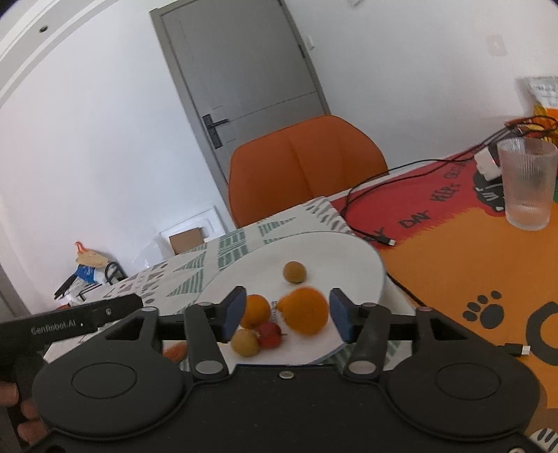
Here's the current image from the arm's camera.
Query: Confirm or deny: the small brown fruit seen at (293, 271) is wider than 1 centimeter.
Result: Yes
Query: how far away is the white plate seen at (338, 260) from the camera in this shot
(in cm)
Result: Close to 28.4 centimeters.
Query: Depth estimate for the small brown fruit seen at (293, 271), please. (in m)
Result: Its depth is about 0.296 meters.
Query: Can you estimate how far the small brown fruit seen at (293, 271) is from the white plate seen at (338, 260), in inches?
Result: 2.1 inches or so.
